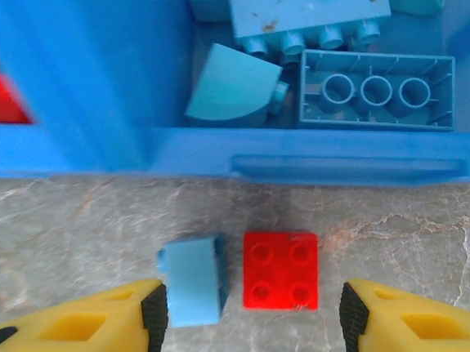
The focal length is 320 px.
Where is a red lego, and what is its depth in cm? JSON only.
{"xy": [280, 269], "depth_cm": 13.2}
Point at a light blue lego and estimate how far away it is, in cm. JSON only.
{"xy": [192, 282], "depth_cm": 12.2}
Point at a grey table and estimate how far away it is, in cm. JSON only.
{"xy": [413, 225], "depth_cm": 15.3}
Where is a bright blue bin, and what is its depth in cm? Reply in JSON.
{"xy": [347, 166], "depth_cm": 10.1}
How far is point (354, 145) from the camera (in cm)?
10.0
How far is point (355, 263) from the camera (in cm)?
15.2
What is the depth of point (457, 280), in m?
0.150
